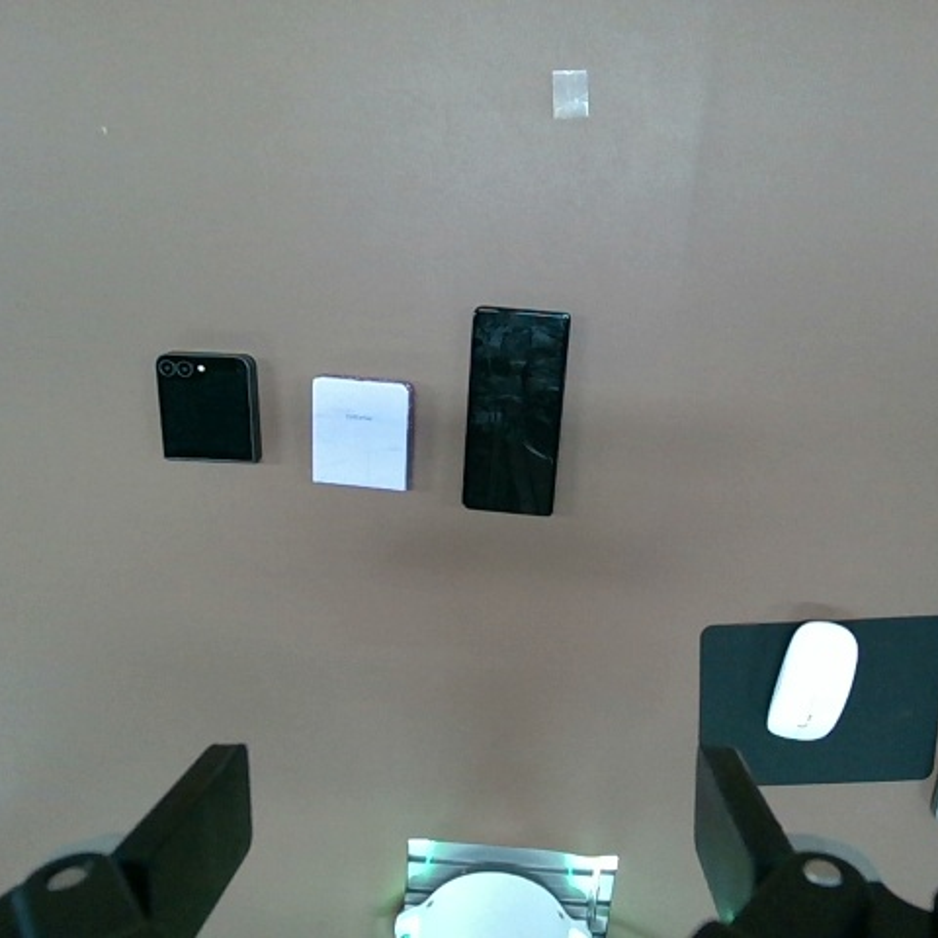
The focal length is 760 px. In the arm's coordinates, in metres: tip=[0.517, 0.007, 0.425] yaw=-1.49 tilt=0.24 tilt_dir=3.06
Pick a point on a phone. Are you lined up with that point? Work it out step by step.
Phone: pixel (518, 370)
Going straight down, the gripper lands at: (529, 380)
Error right in the image ~ -0.008 m
Error up in the image ~ 0.008 m
Image right, in the arm's axes = (cos(yaw), sin(yaw)) = (cos(-1.49), sin(-1.49)) = (0.081, -0.997)
Image up, in the arm's axes = (-sin(yaw), cos(yaw)) = (0.997, 0.081)
Move = error right * image right + error up * image up = -0.008 * (0.081, -0.997) + 0.008 * (0.997, 0.081) = (0.007, 0.009) m
Target = tip + move = (0.517, 0.007) + (0.007, 0.009) = (0.524, 0.016) m
Length of the move = sqrt(0.007**2 + 0.009**2) = 0.011 m
Lined up (within 0.02 m)? 0.011 < 0.02, so yes
